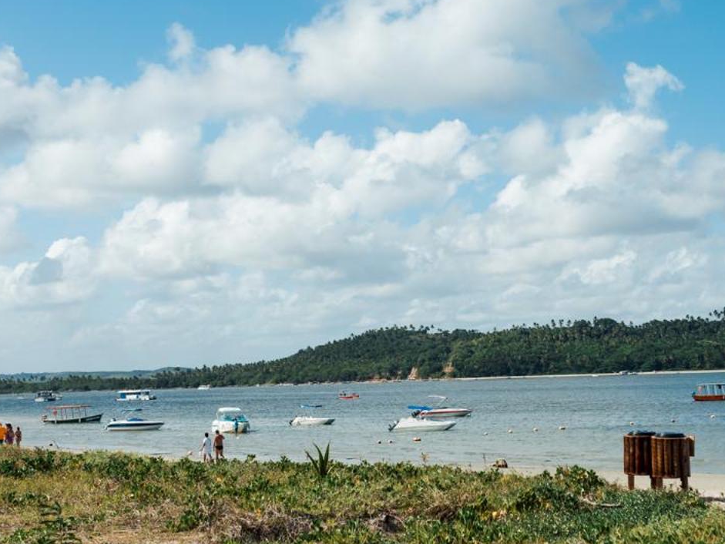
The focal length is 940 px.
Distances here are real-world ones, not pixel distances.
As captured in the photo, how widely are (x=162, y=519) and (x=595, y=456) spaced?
95.9ft

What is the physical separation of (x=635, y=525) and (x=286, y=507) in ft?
18.3

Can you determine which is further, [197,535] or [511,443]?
[511,443]

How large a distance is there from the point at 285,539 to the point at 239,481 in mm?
6634

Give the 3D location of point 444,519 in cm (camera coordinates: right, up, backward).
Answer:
(129, -384, -1441)

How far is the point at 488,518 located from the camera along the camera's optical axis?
13821 mm

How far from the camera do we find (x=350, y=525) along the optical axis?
13308 mm

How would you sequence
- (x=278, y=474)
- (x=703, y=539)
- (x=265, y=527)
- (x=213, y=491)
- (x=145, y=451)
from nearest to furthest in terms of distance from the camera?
(x=703, y=539), (x=265, y=527), (x=213, y=491), (x=278, y=474), (x=145, y=451)

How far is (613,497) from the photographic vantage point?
16.2 meters

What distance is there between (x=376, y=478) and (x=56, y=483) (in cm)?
682

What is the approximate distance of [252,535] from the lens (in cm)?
1355

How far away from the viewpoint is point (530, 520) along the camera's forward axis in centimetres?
1321

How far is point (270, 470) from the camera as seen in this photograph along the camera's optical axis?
71.9 feet

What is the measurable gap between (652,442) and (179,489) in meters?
9.53

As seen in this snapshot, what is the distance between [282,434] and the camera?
6994 centimetres

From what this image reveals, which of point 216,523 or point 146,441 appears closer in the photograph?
point 216,523

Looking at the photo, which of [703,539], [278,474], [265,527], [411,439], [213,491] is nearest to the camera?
[703,539]

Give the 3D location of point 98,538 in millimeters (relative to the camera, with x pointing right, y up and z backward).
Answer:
(-3862, -3956, -14172)

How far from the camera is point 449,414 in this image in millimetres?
76340

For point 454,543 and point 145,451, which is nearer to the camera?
point 454,543

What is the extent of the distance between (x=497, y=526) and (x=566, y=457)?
29.4m

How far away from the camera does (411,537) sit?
38.8 feet

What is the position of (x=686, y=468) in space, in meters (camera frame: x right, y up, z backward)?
(6.62, -4.03, -18.72)
